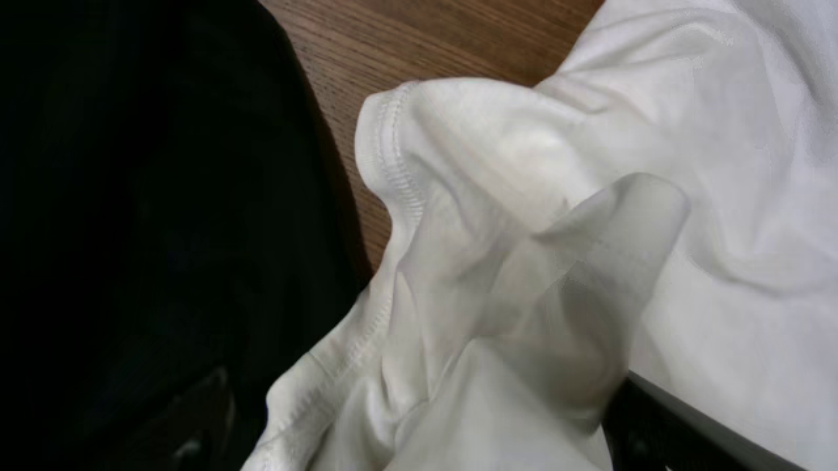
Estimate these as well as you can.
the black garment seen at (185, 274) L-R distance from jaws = left by 0.09 m
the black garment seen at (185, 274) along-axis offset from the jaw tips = 0.07 m
